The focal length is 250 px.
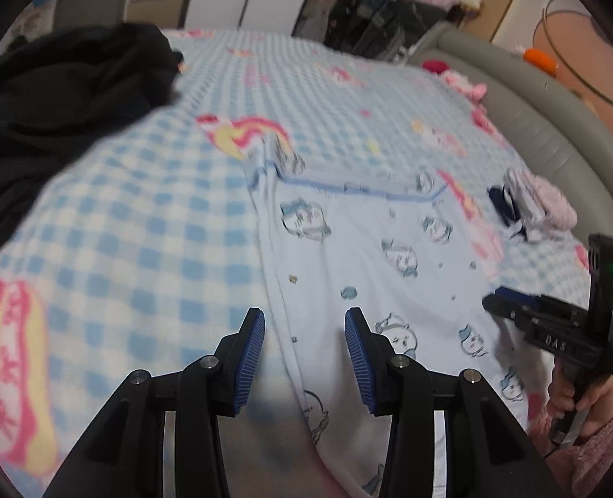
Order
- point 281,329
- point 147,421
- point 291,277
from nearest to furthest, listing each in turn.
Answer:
point 147,421 < point 281,329 < point 291,277

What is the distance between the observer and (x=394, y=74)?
76.4 centimetres

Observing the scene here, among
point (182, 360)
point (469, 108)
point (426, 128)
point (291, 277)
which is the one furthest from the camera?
point (469, 108)

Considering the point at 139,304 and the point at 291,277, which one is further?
the point at 291,277

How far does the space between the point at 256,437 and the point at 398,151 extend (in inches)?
16.16

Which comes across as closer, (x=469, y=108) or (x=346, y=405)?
(x=346, y=405)

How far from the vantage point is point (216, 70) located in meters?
0.41

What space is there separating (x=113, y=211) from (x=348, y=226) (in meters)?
0.18

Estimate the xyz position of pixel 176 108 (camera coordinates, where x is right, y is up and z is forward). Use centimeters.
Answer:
(-16.3, 17.7, 24.4)

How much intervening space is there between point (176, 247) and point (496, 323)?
0.29 meters

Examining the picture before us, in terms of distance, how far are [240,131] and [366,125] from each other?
0.23 metres

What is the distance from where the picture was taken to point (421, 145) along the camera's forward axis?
1.448ft

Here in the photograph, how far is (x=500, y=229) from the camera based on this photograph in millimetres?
352

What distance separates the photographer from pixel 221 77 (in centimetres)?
38.0

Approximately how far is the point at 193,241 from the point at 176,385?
0.345 feet

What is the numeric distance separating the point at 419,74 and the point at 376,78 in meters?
0.22

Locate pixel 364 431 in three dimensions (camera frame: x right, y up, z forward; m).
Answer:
(0.033, -0.103, 0.110)

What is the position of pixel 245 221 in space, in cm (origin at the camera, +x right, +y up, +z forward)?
(-4.3, 1.9, 17.1)

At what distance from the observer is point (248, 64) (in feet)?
1.55

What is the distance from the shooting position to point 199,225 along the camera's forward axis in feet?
0.53

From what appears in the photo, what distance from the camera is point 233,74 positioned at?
0.40 m

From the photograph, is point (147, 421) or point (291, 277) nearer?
point (147, 421)

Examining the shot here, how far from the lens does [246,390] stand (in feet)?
0.24
